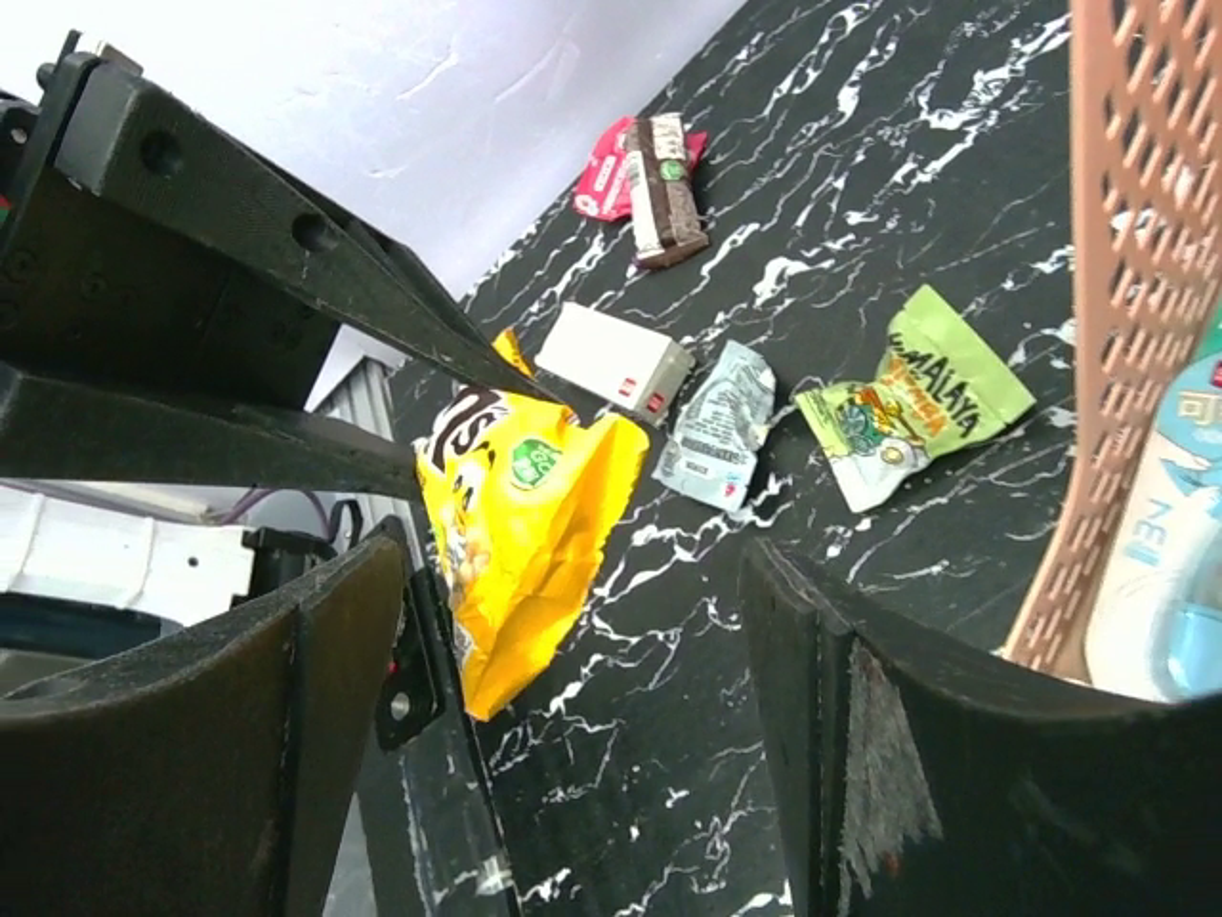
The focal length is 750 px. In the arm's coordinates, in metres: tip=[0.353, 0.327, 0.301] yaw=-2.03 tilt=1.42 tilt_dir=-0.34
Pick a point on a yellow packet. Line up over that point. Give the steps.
Yellow packet: at (527, 488)
Going straight down, the gripper lands at: (571, 550)
Gap right in the picture ≈ 0.002 m
Gap up in the picture ≈ 0.007 m
Picture right, in the arm's axes = (cos(yaw), sin(yaw)) = (cos(-2.03), sin(-2.03)) = (-0.443, -0.896)
Picture up, in the arm's axes = (-sin(yaw), cos(yaw)) = (0.896, -0.443)
Move = gap right × picture right + gap up × picture up = 0.002 × (-0.443, -0.896) + 0.007 × (0.896, -0.443) = (0.005, -0.005) m
Goal = tip + move = (0.353, 0.327) + (0.005, -0.005) = (0.358, 0.322) m
Distance to move = √(0.005² + (-0.005)²) = 0.007 m
Lined up before moving (within 0.02 m)? 0.007 < 0.02, so yes
